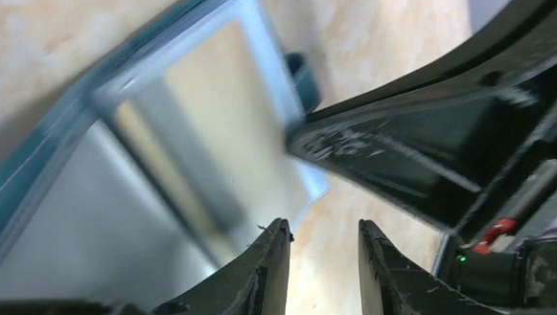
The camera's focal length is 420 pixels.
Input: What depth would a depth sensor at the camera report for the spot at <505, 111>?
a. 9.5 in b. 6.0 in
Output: b
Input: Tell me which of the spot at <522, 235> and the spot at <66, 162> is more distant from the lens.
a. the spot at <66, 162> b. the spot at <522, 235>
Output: b
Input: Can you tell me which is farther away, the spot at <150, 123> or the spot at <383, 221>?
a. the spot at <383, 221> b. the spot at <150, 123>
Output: a
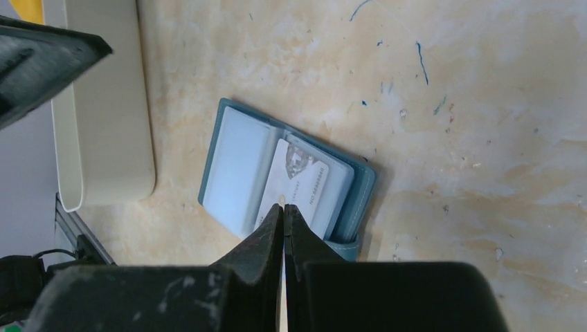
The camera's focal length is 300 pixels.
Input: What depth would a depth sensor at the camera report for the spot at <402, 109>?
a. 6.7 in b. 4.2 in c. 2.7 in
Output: a
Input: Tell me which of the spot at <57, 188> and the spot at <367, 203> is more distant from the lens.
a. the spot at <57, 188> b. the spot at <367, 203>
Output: a
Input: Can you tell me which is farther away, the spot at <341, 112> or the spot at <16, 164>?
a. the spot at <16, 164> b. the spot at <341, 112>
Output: a
